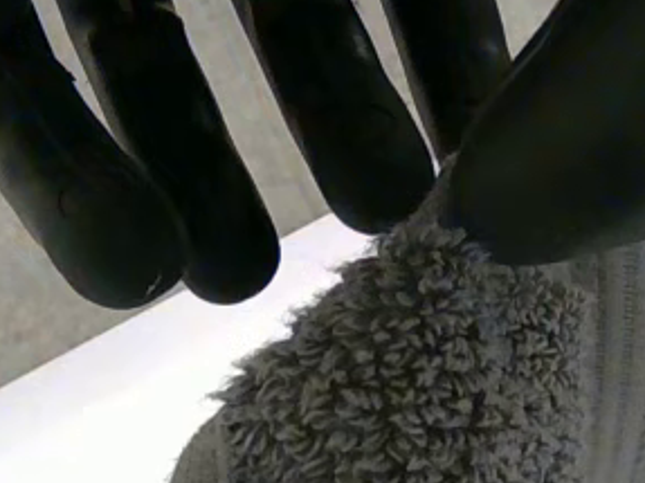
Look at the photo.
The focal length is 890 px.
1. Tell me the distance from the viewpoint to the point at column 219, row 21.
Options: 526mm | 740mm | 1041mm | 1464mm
740mm
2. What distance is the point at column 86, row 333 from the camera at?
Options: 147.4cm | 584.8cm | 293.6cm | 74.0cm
74.0cm
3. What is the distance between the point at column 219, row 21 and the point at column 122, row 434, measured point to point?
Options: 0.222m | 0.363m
0.363m
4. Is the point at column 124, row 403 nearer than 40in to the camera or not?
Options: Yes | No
Yes
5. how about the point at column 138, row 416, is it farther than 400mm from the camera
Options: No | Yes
Yes
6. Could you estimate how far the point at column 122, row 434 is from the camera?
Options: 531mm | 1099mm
531mm
